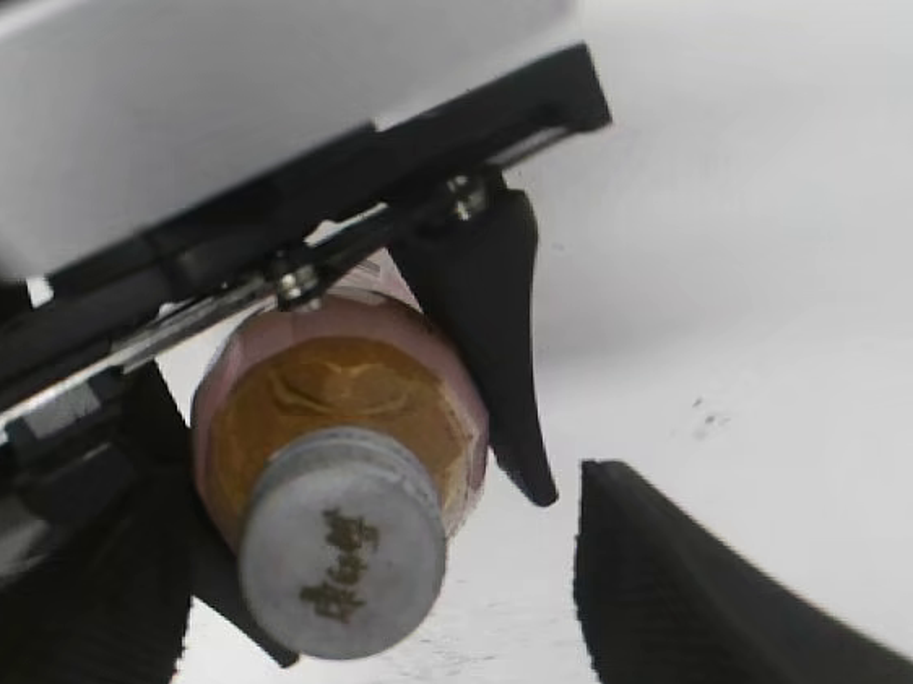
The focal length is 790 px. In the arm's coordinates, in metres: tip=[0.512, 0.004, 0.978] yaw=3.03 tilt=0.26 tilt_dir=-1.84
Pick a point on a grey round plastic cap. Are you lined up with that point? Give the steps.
Grey round plastic cap: pixel (340, 562)
Going straight down, the gripper lands at: (389, 527)
Gap right in the image: about -0.007 m
Gap up in the image: about 0.003 m
Image right, in the arm's axes = (cos(yaw), sin(yaw)) = (cos(3.03), sin(3.03)) = (-0.994, 0.111)
Image up, in the arm's axes = (-sin(yaw), cos(yaw)) = (-0.111, -0.994)
Move = gap right * image right + gap up * image up = -0.007 * (-0.994, 0.111) + 0.003 * (-0.111, -0.994) = (0.007, -0.004) m
Target = tip + move = (0.512, 0.004) + (0.007, -0.004) = (0.519, 0.000) m
Distance to move = sqrt(0.007^2 + (-0.004)^2) = 0.008 m
Lined up (within 0.02 m)? 0.008 < 0.02, so yes
